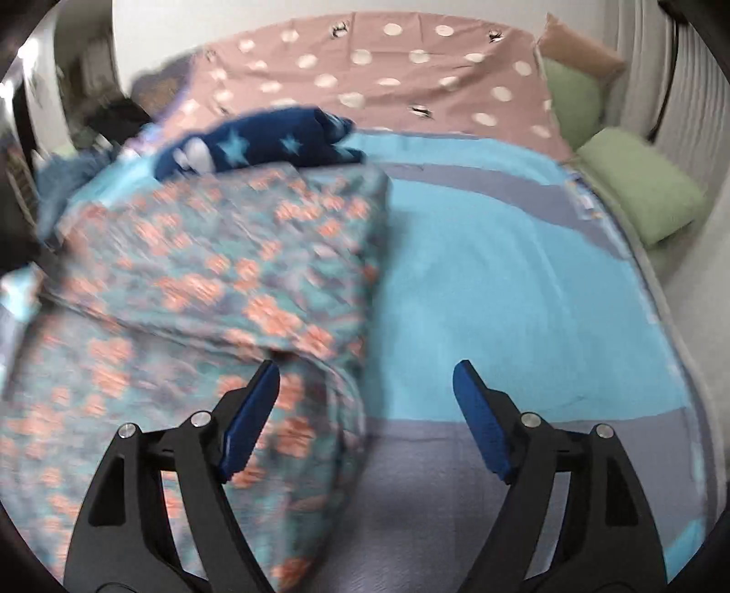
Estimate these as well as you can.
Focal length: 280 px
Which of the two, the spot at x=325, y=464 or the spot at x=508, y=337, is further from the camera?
spot at x=508, y=337
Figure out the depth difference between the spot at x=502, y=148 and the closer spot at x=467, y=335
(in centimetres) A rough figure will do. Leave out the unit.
36
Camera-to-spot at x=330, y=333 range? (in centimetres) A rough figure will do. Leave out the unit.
14
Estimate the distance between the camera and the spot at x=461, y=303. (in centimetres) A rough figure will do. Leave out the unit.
17
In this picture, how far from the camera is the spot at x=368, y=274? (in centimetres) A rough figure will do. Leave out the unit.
18
